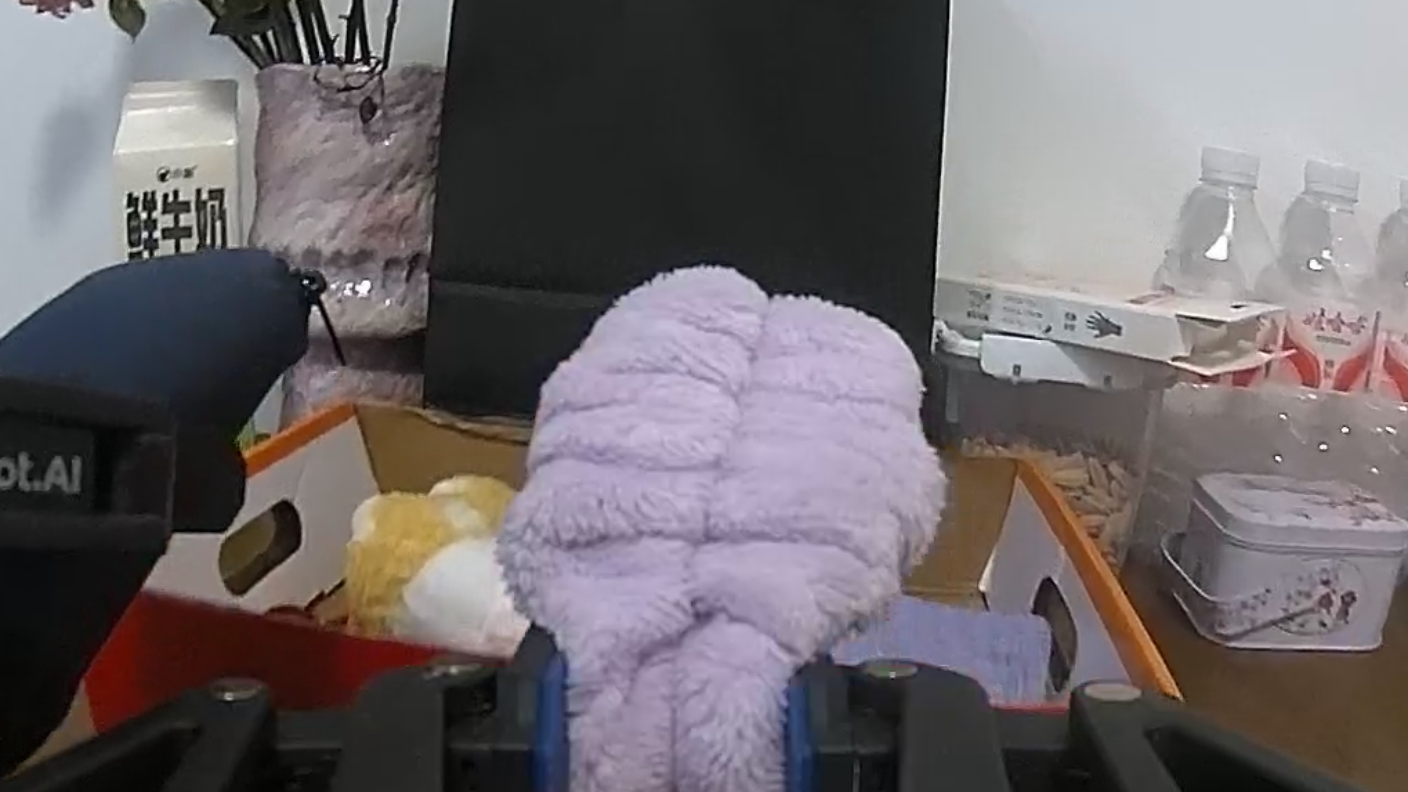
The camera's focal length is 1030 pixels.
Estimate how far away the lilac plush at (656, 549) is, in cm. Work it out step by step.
Physical span ≈ 4.9 cm
Opposite edges: (514, 504), (875, 618)
Apparent span = √((875 - 514)² + (618 - 504)²) = 379 px
Distance = focal length × physical span / apparent span = 1030 × 4.9 / 379 = 13.3 cm
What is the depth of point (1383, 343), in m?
0.46
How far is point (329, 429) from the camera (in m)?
0.47
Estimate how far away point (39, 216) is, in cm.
74.8
